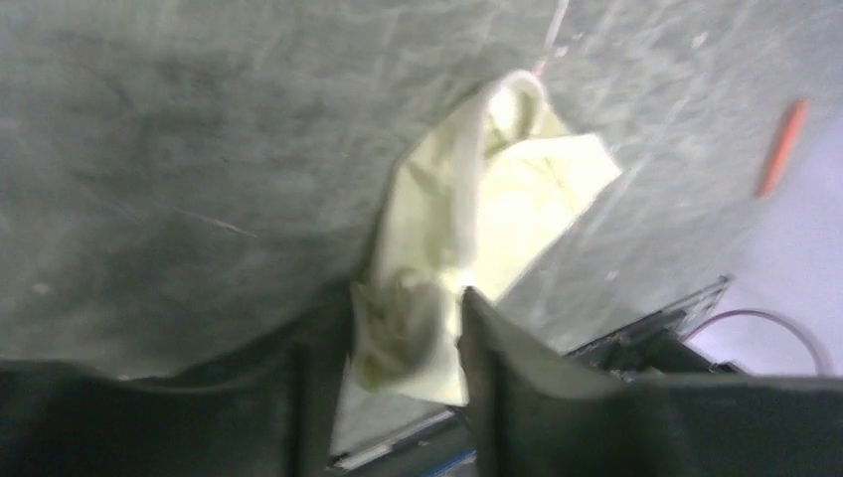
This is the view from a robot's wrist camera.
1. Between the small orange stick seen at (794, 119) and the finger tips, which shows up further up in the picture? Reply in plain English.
In the picture, the small orange stick seen at (794, 119) appears further up.
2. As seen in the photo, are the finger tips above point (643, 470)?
Yes.
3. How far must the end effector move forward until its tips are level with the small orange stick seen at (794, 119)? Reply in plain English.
It's 25.3 cm.
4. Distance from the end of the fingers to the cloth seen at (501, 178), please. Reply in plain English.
My estimate: 5.2 cm.
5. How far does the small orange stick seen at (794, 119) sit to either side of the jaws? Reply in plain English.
Best guess: 34.5 cm to the right.
